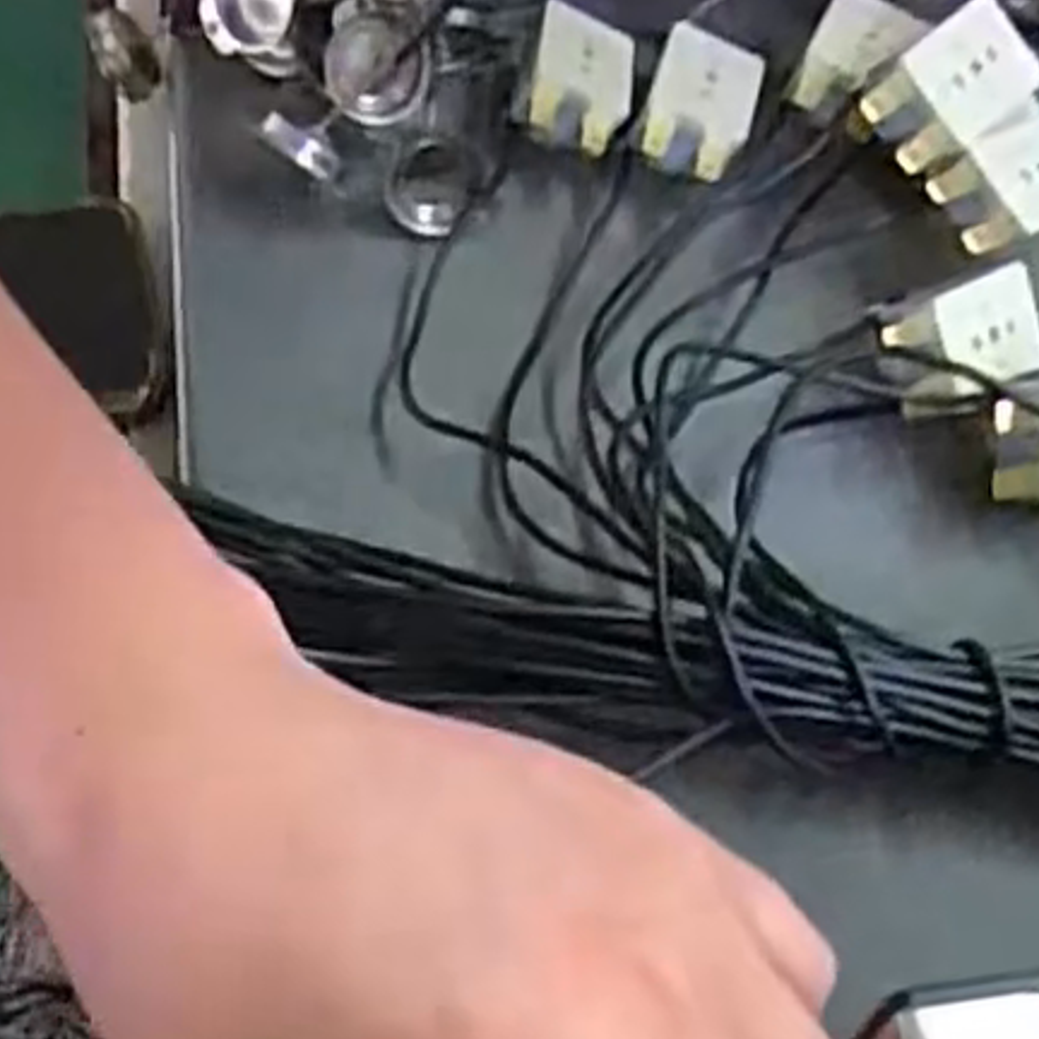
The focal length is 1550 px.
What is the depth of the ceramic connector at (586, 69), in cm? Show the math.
Edge pixels: (595, 17), (567, 150)
Real size ≈ 3.7 cm
Size in the image = √((595 − 567)² + (150 − 17)²) = 136 px
Distance = focal length × real size ÷ size in the image = 1550 × 3.7 ÷ 136 = 42.2 cm
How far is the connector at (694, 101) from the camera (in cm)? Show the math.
Edge pixels: (722, 37), (680, 175)
Real size ≈ 3.9 cm
Size in the image = √((722 − 680)² + (175 − 37)²) = 144 px
Distance = focal length × real size ÷ size in the image = 1550 × 3.9 ÷ 144 = 42.0 cm
